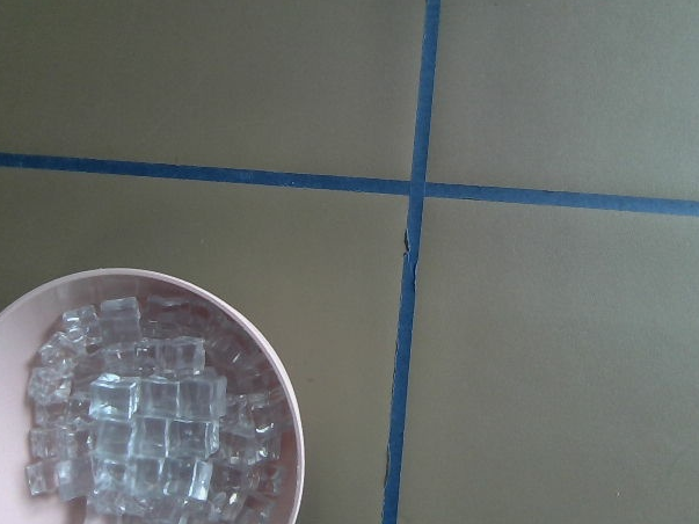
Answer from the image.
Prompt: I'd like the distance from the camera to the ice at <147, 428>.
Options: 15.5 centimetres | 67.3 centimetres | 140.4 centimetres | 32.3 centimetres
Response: 32.3 centimetres

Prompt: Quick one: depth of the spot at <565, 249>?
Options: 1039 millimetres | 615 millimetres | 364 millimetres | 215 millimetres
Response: 364 millimetres

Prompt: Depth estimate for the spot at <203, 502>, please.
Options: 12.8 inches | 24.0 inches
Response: 12.8 inches

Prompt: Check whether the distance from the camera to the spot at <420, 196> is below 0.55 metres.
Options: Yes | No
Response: Yes

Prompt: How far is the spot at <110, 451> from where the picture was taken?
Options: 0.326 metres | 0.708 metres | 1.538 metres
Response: 0.326 metres

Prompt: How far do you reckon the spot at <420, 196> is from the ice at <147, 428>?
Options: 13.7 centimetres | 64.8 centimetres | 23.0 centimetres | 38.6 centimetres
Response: 23.0 centimetres

